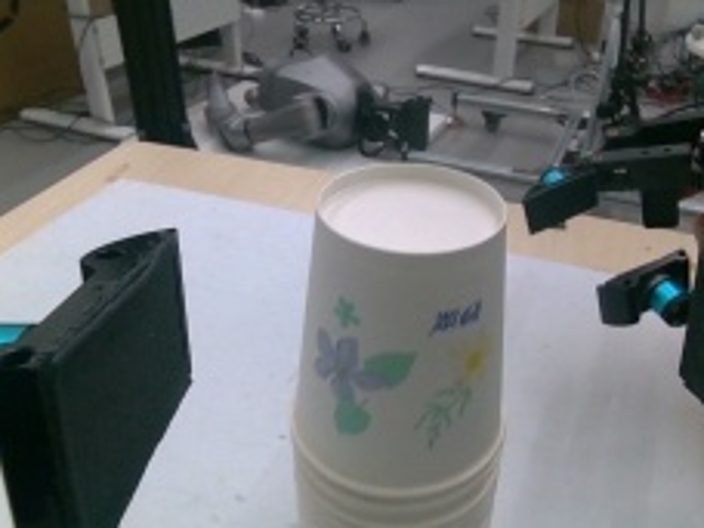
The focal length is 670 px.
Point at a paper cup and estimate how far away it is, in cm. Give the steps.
Location: (396, 399)
Endpoints: (393, 487), (409, 166)
Size in the image = √((409 − 393)² + (487 − 166)²) = 321 px
Real size ≈ 9.8 cm
Depth = focal length × real size / size in the image = 670 × 9.8 / 321 = 20.5 cm
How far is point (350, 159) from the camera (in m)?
1.985
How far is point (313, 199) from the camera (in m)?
0.606
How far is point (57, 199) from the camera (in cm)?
60.3
